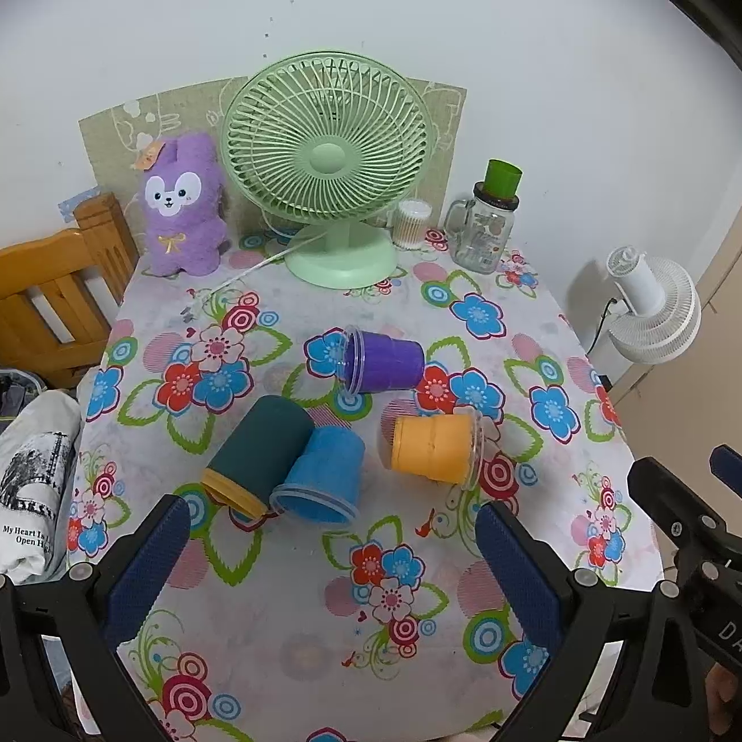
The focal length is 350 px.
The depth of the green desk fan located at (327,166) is 28.9cm.
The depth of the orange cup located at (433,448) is 29.8cm.
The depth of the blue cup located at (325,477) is 27.4cm.
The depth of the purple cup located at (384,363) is 34.6cm.
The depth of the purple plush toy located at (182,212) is 41.6cm.
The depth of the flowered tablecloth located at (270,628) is 26.2cm.
